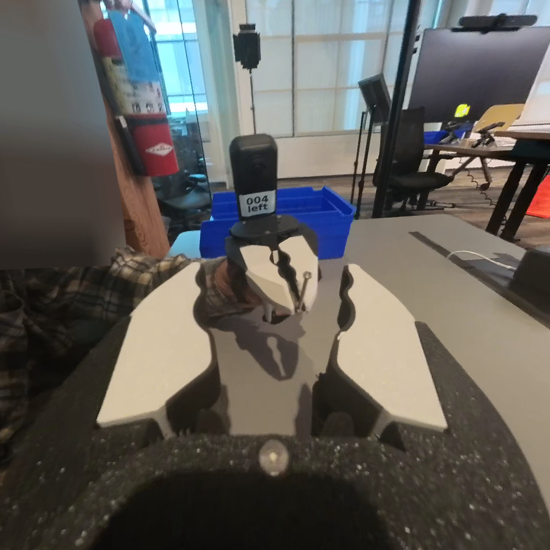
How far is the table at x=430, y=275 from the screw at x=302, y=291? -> 15.4 in.
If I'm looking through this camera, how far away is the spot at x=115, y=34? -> 20.7 in.
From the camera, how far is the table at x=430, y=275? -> 18.0 in.
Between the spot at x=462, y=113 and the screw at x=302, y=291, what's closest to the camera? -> The screw at x=302, y=291.
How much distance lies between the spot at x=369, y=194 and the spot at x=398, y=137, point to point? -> 60.1 in.
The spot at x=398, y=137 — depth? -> 95.2 in.
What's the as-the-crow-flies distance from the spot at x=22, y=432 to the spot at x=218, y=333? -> 8.5 in.
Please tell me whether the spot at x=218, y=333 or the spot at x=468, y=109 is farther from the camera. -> The spot at x=468, y=109.
